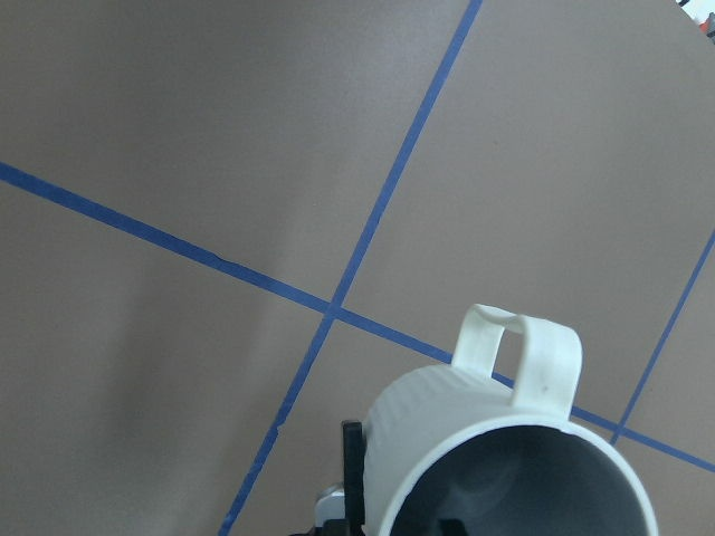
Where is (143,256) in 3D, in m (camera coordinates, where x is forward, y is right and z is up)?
(0.348, -0.144, 0.010)

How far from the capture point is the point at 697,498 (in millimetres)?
691

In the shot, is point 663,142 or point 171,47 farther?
point 663,142

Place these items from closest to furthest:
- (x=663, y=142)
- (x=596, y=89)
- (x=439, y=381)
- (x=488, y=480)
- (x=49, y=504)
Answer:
(x=439, y=381), (x=488, y=480), (x=49, y=504), (x=596, y=89), (x=663, y=142)

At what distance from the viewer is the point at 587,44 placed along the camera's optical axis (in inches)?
18.15

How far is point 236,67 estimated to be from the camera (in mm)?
348

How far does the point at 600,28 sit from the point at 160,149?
0.39m

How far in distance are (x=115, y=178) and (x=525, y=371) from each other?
0.924 ft

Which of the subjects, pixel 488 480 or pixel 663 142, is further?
pixel 663 142

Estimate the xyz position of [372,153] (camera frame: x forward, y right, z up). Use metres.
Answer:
(0.400, 0.011, 0.091)

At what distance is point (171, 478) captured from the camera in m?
0.39

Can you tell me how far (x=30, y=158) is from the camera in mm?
311

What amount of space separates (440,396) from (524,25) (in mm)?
366

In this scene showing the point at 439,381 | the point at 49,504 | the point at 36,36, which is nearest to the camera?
the point at 439,381

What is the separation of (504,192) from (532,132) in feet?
0.19

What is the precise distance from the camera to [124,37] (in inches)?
12.52

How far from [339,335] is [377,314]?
0.04 metres

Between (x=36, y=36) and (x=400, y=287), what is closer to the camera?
(x=36, y=36)

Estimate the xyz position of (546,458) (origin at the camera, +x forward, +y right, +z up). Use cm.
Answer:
(21.0, 7.6, -7.6)

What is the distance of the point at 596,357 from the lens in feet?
1.81

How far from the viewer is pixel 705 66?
0.53 metres

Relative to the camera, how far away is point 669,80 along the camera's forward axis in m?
0.51

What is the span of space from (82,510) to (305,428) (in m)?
0.17
